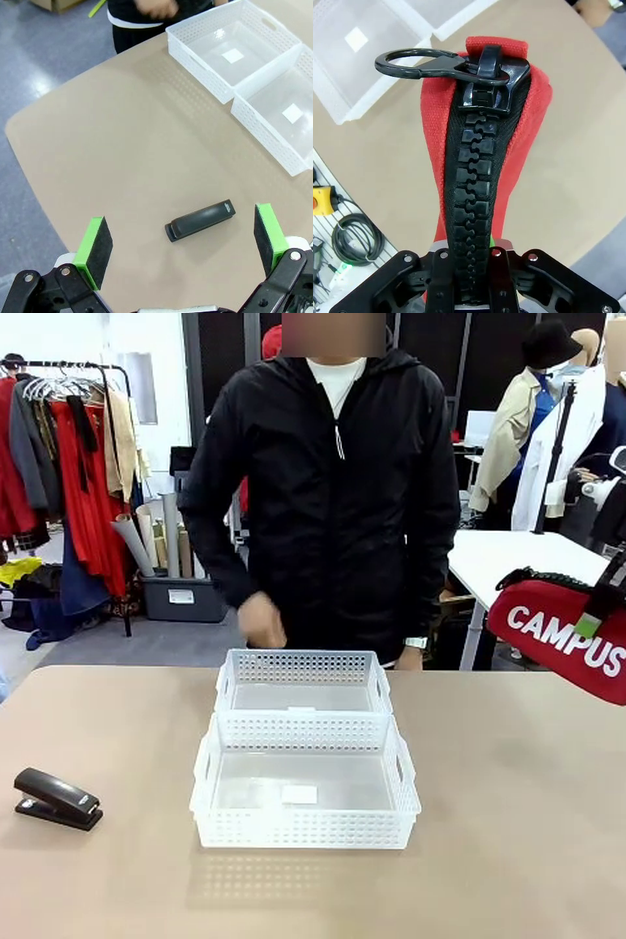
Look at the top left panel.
Q1. longest dimension the stapler at <200, 219>
I need it in cm. Just the number.
A1. 12.0

Q2. Any idea how wide the stapler at <200, 219> is? I need it in cm. Just the number.
A2. 3.2

Q3. How far is the stapler at <200, 219> from where the picture was taken? I need it in cm. Just the number.
A3. 41.3

